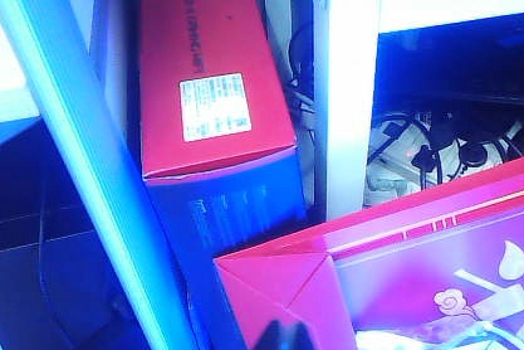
- How much further along its pointing direction must the tool tip go to reach the level of the red box at 200,57, in m?
= 0.381
- Tell me the sideways distance I'd have to cover to line up with the pink bag at 520,277. Use m.
= 0.161 right
- What forward advance puts the fingertips level with the pink bag at 520,277, in m?
= 0.298
- sideways move needed to align with the red box at 200,57, in m?
= 0.116 left
